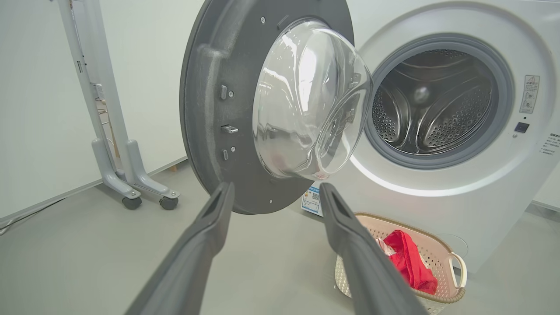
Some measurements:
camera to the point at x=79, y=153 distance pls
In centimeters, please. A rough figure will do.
approximately 73 centimeters
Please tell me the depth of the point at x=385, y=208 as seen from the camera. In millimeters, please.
approximately 667 millimeters
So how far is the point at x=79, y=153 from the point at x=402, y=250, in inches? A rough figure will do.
approximately 43 inches
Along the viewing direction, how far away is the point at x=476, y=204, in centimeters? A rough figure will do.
approximately 55 centimeters
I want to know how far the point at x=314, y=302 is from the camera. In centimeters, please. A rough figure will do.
approximately 53 centimeters
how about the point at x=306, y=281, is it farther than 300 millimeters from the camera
yes
